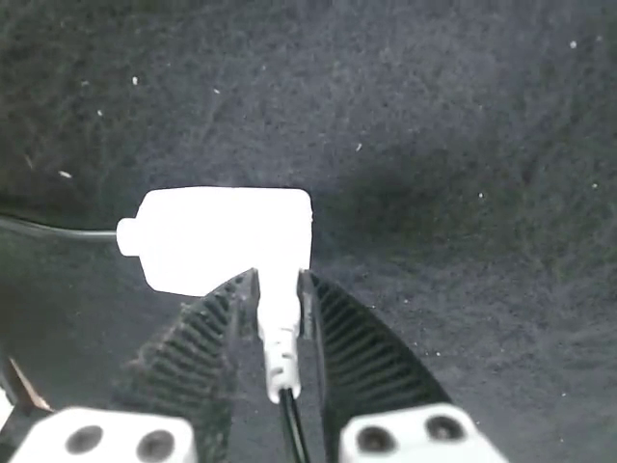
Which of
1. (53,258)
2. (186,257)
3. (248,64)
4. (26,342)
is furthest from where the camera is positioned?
(26,342)

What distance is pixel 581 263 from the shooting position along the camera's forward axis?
141mm

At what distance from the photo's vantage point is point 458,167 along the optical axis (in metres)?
0.121

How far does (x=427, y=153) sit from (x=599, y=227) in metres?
0.060

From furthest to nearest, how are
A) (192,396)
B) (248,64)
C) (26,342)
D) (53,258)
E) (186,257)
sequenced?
1. (26,342)
2. (53,258)
3. (186,257)
4. (248,64)
5. (192,396)

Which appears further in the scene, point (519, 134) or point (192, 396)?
point (519, 134)

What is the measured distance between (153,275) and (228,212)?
0.033 metres

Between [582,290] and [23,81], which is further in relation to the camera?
[582,290]

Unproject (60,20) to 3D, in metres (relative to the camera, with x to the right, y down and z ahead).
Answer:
(-0.056, -0.047, 0.102)

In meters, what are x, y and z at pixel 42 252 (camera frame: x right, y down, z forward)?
(-0.087, 0.009, 0.148)

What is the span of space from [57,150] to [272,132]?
0.061m

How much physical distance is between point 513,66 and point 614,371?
141 mm

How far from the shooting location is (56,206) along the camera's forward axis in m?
0.135

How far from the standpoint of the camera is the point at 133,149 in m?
0.122

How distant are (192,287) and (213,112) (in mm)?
55

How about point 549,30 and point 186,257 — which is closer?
point 549,30

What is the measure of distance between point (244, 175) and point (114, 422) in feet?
0.231

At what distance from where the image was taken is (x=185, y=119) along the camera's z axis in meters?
0.116

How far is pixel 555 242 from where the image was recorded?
0.136 meters

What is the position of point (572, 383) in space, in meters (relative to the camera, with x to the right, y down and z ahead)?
(0.110, 0.065, 0.180)

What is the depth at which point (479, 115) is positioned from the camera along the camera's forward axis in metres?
0.112

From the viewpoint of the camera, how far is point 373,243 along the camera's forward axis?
13.9 cm

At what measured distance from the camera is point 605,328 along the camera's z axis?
6.27 inches
